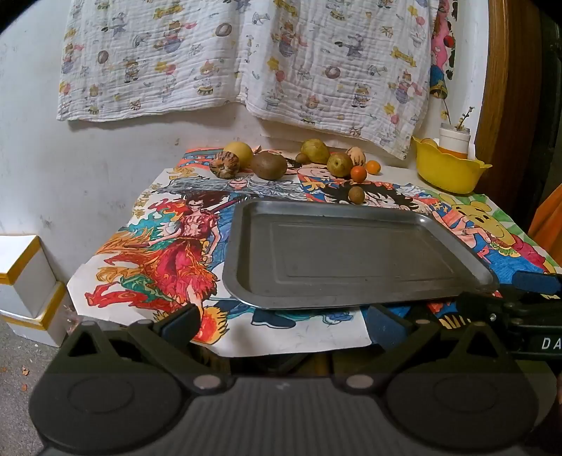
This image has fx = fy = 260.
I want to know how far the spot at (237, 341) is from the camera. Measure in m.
Approximately 0.176 m.
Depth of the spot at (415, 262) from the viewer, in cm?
Approximately 27.9 cm.
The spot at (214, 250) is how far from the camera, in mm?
Approximately 271 mm.
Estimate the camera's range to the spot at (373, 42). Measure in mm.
Approximately 451 mm.
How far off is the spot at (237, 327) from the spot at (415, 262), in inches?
Approximately 8.5 in.
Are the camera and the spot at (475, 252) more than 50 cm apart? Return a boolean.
False
